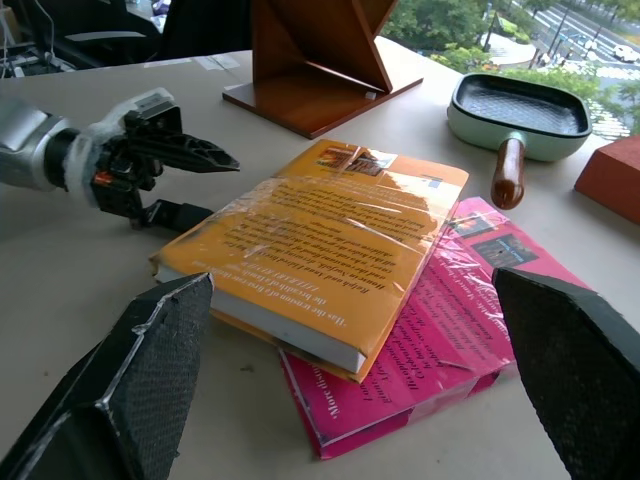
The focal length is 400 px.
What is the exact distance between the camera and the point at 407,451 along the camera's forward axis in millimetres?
218

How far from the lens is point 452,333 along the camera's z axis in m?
0.232

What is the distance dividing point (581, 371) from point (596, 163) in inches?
17.89

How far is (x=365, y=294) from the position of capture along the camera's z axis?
22.1 centimetres

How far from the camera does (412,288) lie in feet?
0.780

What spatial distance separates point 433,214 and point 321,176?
9.4 centimetres

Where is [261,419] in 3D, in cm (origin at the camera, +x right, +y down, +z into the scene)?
(-3.0, 10.2, 22.2)

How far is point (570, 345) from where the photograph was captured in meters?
0.071

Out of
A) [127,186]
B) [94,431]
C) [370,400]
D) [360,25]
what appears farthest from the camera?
[360,25]

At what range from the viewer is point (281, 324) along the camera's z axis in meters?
0.212

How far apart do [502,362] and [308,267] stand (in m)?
0.122

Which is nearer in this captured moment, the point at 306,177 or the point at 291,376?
the point at 291,376

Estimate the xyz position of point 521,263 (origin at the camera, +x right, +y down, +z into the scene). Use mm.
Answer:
(152, 18, 288)

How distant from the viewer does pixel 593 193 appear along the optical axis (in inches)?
17.19

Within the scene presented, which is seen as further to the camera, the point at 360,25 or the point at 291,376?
the point at 360,25

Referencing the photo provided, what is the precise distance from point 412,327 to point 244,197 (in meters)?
0.152

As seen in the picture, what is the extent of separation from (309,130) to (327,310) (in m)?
0.323

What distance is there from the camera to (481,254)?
288mm

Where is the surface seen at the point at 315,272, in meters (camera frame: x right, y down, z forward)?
(0.000, 0.019, 0.232)

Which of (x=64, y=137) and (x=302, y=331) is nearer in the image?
(x=302, y=331)

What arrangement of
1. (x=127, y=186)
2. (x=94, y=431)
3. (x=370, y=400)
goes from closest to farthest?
(x=94, y=431) < (x=370, y=400) < (x=127, y=186)

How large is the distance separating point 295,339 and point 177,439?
0.449 ft

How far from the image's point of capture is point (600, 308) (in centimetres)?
7.0
